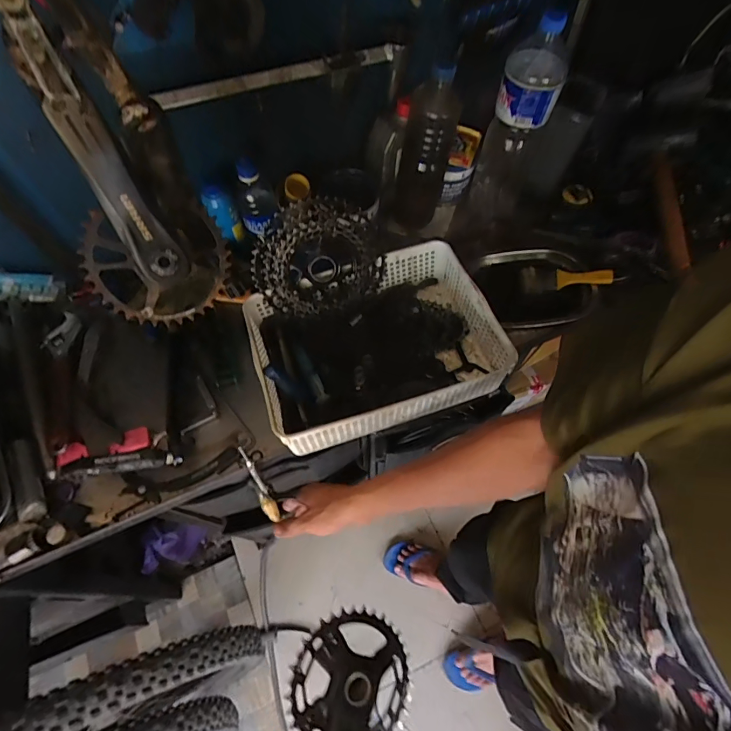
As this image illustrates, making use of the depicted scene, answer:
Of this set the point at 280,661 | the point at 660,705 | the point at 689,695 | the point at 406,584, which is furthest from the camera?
the point at 406,584

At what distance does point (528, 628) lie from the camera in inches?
18.37

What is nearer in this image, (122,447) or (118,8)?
(118,8)

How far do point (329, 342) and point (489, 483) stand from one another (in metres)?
0.318

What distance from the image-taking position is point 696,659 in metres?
0.210

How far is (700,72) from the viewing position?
0.791 meters

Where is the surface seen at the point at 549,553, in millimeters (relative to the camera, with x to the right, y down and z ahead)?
(171, 175, 393)

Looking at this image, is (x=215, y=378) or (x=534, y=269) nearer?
(x=215, y=378)

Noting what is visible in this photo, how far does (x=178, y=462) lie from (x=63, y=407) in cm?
19.6

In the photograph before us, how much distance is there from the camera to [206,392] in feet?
2.094

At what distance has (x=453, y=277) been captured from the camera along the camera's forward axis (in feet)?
2.182

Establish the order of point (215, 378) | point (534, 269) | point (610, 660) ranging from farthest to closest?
point (534, 269) > point (215, 378) > point (610, 660)

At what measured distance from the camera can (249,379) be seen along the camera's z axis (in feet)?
2.126

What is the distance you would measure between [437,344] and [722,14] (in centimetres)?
75.9

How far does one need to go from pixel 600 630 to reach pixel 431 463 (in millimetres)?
226

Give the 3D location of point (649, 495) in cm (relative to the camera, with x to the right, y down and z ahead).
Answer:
(16.3, 7.4, 24.3)

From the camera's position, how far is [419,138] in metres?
0.621

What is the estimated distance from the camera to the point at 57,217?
623 millimetres

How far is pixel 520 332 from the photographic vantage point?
68.8cm

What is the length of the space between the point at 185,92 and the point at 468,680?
1.441 meters

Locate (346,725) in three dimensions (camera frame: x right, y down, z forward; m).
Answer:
(-0.019, 0.359, 0.422)

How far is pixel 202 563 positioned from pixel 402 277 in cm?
114.6

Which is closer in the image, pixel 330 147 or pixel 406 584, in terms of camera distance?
pixel 330 147
